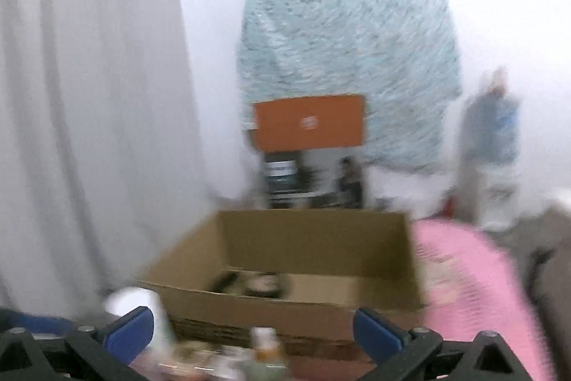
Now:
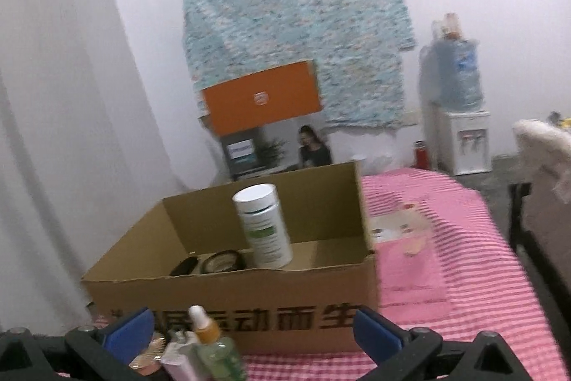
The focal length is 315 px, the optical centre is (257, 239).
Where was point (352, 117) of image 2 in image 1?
[390, 155]
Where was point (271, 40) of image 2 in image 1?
[323, 65]
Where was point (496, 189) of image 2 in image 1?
[517, 248]
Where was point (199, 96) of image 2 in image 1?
[244, 108]
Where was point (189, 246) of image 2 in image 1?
[236, 261]
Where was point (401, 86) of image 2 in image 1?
[441, 133]
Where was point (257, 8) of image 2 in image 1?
[315, 31]
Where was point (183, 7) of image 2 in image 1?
[243, 16]
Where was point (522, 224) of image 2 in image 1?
[538, 288]
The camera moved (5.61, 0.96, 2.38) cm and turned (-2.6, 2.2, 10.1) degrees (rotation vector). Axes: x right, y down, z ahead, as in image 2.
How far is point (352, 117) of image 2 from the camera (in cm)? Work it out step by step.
In image 1: (390, 155)
Lens distortion: too large to triangulate
Estimated depth ~ 164.1 cm
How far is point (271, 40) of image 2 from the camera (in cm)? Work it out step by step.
In image 1: (323, 65)
Lens distortion: too large to triangulate
Estimated depth ~ 152.8 cm
